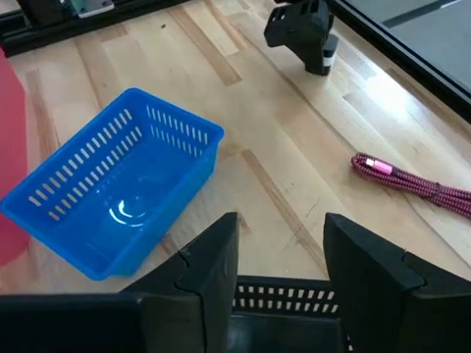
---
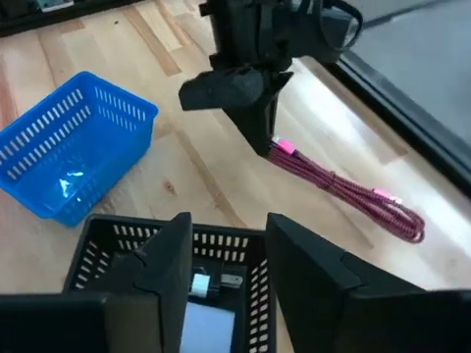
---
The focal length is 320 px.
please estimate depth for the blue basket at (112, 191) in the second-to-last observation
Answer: 32.0 cm
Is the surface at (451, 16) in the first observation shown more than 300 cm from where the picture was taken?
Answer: No
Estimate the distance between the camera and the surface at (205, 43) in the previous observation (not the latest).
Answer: 44.0 cm
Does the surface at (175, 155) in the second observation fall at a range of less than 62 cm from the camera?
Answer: Yes
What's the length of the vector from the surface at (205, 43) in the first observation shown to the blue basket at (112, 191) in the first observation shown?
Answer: 24.4 cm
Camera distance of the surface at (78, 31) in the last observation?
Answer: 47.9 cm
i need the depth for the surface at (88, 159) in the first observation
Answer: 30.3 cm
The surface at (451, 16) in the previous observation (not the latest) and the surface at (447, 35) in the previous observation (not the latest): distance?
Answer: 21.1 cm
